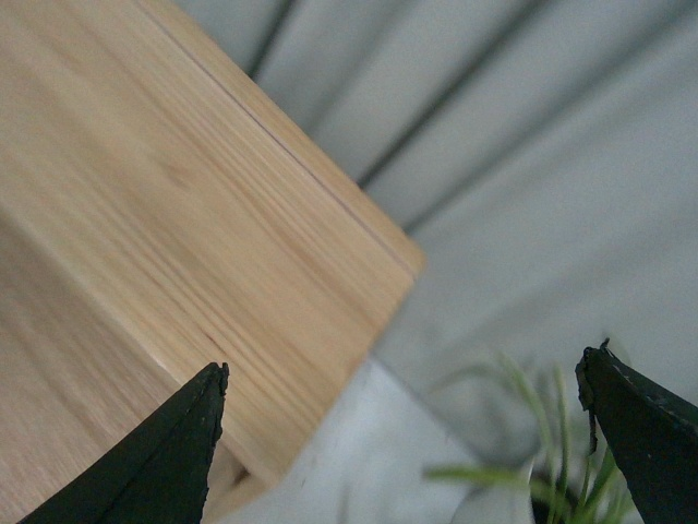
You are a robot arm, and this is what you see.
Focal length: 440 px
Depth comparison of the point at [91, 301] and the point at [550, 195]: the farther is the point at [550, 195].
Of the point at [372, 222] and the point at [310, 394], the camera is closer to the point at [310, 394].
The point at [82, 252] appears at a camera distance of 20.5 cm.
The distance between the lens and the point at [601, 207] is 37.3 cm.
